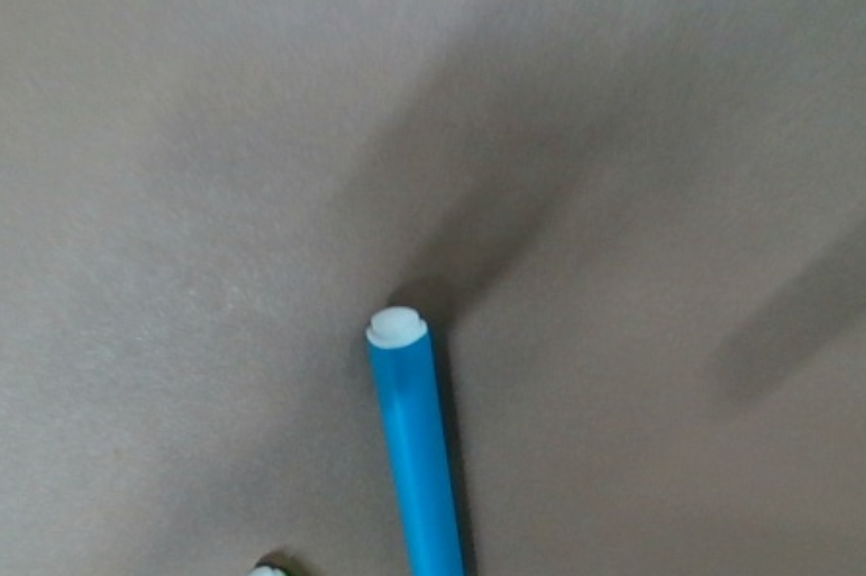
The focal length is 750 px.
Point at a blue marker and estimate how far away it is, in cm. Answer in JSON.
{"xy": [400, 344], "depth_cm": 17.9}
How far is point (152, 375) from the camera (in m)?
0.209
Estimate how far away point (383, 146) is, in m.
0.173
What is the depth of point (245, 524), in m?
0.232
